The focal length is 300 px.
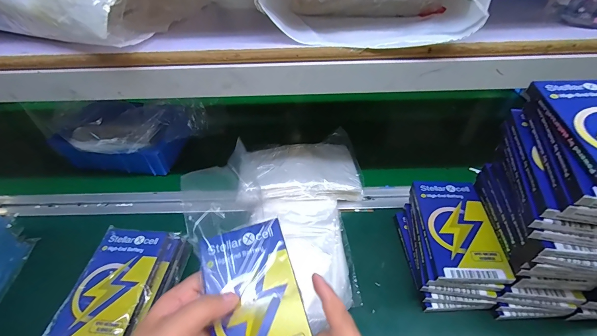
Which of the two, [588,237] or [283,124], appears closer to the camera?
[588,237]

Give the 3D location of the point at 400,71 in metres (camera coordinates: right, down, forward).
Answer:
(0.118, -0.112, 0.343)

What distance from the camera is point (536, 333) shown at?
326mm

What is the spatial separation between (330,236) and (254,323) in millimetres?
180

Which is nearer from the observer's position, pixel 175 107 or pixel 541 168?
pixel 541 168

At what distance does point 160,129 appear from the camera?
0.458m

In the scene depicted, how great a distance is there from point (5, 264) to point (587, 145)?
24.98 inches

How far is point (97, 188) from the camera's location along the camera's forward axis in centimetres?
52.2

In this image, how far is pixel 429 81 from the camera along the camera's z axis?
0.349m

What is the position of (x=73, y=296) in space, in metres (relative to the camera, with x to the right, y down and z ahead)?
(-0.238, 0.136, 0.315)

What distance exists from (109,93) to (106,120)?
0.115 m

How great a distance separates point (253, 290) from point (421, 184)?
0.868 feet

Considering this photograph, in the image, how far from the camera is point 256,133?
2.116 ft

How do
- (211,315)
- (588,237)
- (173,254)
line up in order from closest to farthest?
(211,315), (588,237), (173,254)

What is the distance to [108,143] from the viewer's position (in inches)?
17.27

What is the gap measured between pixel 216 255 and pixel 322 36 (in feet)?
0.872

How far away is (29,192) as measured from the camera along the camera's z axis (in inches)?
20.19

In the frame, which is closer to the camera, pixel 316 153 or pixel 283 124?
pixel 316 153

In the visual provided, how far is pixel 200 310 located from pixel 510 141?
0.338m

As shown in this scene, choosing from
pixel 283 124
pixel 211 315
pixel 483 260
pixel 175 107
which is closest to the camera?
pixel 211 315

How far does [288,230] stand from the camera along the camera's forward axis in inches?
15.65

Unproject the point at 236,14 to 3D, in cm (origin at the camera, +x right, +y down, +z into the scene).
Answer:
(-10.8, -26.6, 51.5)

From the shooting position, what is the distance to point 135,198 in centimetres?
48.7
